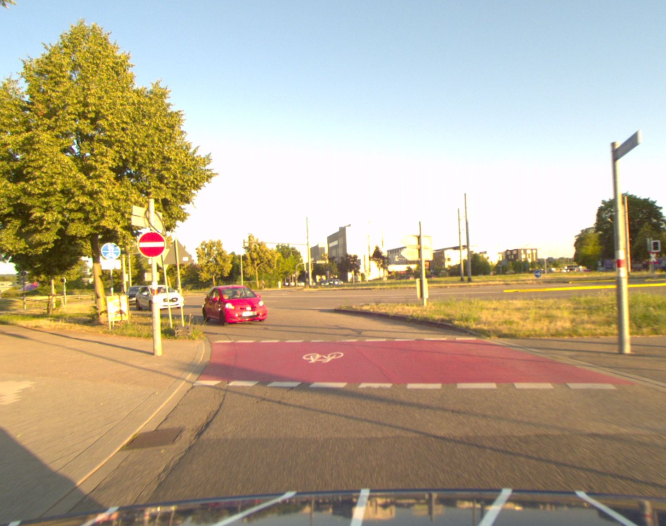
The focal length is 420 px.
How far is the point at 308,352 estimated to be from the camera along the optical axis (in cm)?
955

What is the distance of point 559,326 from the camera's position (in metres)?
9.96

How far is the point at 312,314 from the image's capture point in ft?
62.4

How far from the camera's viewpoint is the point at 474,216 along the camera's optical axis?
140 ft

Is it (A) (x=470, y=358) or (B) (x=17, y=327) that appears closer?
(A) (x=470, y=358)

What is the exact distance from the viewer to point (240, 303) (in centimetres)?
1558

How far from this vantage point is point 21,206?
14.1m

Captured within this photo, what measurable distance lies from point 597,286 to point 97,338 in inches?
1111

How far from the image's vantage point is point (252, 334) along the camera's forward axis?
530 inches

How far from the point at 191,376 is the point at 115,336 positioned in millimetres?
8350

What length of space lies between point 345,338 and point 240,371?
378 centimetres

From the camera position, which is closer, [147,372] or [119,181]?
[147,372]

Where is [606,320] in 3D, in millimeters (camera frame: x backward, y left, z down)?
(-10232, -7111, 1496)

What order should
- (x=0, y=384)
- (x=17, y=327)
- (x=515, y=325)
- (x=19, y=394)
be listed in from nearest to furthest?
(x=19, y=394), (x=0, y=384), (x=515, y=325), (x=17, y=327)

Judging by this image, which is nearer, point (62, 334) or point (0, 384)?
point (0, 384)

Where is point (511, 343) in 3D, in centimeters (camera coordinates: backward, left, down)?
(-894, -400, 181)

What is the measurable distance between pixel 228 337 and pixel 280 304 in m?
12.5

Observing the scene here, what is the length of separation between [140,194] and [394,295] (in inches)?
653

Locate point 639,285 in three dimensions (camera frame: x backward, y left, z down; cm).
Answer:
(-2406, -1879, 139)

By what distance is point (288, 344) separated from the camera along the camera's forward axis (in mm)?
11044

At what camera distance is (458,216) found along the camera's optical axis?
48479 mm

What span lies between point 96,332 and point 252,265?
63.6m

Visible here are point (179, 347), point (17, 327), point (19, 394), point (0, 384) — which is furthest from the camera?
point (17, 327)
